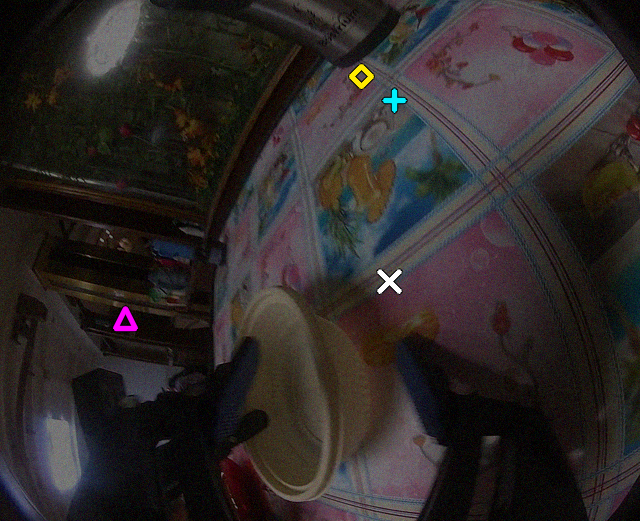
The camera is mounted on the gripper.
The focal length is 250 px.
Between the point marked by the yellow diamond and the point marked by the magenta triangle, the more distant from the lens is the point marked by the magenta triangle.
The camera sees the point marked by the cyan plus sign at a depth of six inches.
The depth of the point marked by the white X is five inches.
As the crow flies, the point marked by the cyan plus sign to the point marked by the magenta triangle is one hundred seventy-two inches.
